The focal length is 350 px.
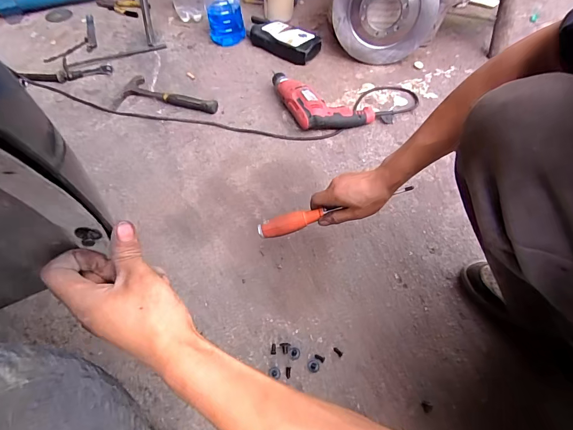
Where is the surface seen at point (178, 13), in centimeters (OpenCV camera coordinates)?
(-38.2, -71.4, 124.9)

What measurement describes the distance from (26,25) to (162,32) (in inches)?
19.22

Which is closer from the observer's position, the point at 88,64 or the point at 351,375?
the point at 351,375

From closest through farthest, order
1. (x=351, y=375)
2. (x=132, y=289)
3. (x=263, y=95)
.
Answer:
(x=132, y=289)
(x=351, y=375)
(x=263, y=95)

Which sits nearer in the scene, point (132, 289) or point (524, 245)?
point (132, 289)

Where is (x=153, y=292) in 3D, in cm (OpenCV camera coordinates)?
(-10.4, 6.1, 27.6)

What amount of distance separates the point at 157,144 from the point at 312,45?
1.835 ft

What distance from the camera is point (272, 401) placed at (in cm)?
23.9

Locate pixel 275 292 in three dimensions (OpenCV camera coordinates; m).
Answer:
(-0.020, 0.139, 0.627)

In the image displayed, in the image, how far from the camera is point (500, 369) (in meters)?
0.55

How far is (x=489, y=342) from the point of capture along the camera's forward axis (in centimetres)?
56.2

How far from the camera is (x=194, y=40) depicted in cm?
116.9

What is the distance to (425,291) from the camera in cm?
62.0

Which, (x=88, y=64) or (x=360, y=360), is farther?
(x=88, y=64)

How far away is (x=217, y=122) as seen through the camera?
92.3cm

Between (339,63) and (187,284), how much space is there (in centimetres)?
83.2

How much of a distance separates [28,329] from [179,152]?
1.550 ft

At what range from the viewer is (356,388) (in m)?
0.53

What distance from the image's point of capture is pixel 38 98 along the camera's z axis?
1010 millimetres

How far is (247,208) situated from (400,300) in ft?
1.15

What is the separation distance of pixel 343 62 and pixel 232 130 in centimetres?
45.7

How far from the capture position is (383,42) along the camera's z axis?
101.2cm

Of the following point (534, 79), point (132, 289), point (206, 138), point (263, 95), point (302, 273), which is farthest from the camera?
point (263, 95)
